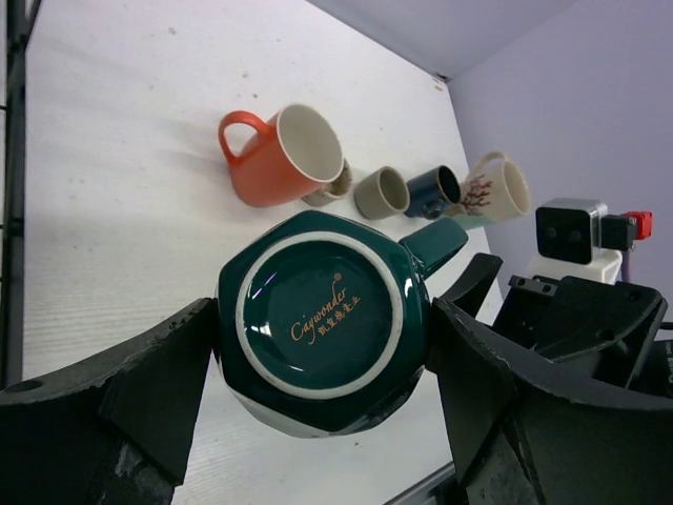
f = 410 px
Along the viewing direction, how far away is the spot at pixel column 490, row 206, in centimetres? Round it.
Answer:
64 centimetres
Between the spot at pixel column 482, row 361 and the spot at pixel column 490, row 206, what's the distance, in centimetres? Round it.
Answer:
58 centimetres
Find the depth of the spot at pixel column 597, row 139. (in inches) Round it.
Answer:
30 inches
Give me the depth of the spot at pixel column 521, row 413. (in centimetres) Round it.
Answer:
8 centimetres
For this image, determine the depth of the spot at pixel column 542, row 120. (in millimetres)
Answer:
820 millimetres
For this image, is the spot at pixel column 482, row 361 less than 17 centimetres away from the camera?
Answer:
Yes
